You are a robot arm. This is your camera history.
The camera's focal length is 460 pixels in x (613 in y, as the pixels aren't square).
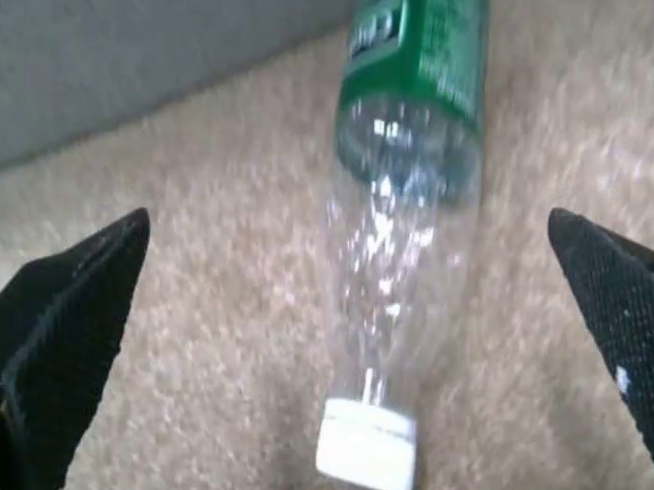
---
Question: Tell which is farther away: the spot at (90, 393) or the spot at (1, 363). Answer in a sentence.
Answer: It's the spot at (90, 393).

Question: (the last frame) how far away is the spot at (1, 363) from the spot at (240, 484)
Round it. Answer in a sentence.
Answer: It comes to 12 cm.

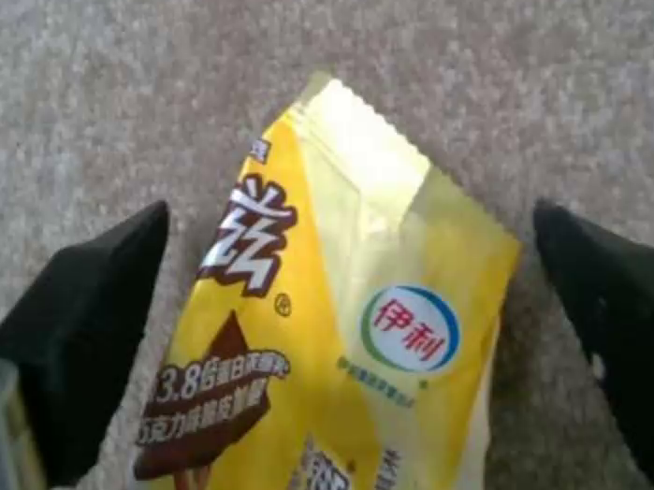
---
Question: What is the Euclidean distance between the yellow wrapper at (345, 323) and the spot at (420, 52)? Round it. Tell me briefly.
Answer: roughly 7 cm

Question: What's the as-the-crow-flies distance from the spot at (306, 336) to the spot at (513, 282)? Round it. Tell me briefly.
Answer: Best guess: 6 cm.

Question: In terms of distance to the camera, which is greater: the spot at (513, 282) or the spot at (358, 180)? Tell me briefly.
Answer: Farther: the spot at (513, 282)

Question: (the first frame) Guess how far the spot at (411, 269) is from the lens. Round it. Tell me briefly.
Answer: 16 cm, roughly.

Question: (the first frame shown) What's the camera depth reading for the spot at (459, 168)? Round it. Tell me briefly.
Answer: 17 cm.

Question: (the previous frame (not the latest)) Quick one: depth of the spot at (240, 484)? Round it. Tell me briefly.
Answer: Depth: 18 cm.

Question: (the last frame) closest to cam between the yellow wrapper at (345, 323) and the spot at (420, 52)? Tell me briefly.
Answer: the yellow wrapper at (345, 323)

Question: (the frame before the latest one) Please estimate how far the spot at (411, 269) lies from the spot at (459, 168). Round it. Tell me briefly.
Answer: Around 3 cm, point to point.

